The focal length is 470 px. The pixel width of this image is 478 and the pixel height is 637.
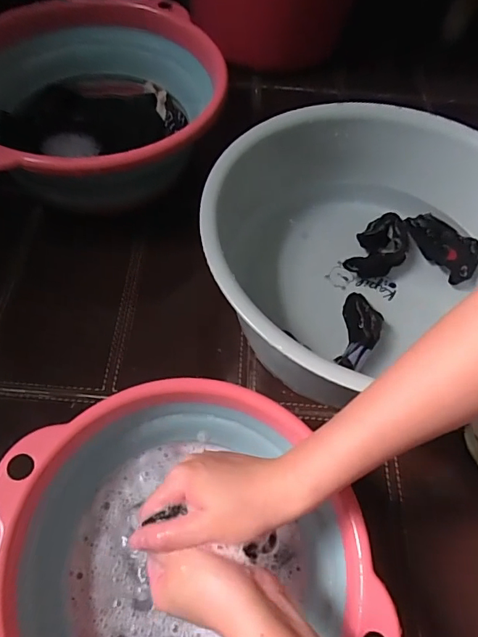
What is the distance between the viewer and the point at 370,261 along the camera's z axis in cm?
57.0

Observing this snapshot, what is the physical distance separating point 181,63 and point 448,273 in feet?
1.60

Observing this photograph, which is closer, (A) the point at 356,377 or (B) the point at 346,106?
(A) the point at 356,377

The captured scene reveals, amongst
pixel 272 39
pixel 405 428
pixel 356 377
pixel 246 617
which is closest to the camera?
pixel 246 617

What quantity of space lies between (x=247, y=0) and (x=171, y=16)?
311 mm

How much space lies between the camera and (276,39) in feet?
3.38

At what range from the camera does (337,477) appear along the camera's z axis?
305 millimetres

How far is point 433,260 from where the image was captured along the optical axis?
59.5cm

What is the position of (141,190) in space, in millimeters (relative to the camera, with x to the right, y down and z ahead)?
(-126, -166, 596)

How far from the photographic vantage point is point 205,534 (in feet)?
0.99

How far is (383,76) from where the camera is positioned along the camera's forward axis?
896mm

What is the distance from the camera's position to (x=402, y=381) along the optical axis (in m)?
0.31

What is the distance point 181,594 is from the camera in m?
0.29

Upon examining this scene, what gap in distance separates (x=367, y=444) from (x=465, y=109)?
750 millimetres

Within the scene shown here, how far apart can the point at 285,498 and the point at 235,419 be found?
129mm

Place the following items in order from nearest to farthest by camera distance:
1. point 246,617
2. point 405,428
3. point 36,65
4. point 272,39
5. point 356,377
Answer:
point 246,617, point 405,428, point 356,377, point 36,65, point 272,39

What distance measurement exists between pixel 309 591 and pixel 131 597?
0.15m

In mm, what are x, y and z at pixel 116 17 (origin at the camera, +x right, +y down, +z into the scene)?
(-178, -436, 664)

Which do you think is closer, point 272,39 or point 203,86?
point 203,86

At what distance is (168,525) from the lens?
12.13 inches

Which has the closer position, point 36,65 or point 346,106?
point 346,106

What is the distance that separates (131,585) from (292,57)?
1122 millimetres

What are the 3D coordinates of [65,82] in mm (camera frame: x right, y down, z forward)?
(-269, -367, 710)
